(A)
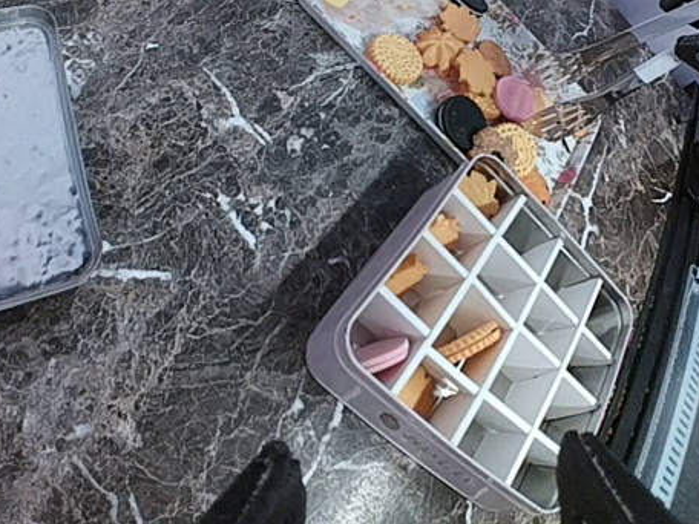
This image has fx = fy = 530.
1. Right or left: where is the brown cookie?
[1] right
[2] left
1
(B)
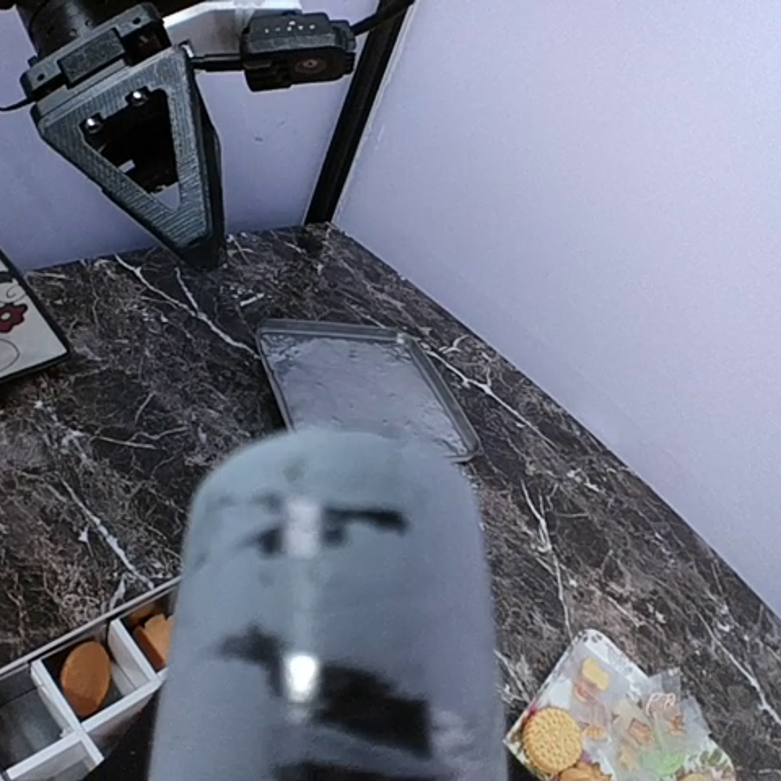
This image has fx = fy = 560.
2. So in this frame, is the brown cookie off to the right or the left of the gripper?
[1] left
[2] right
1
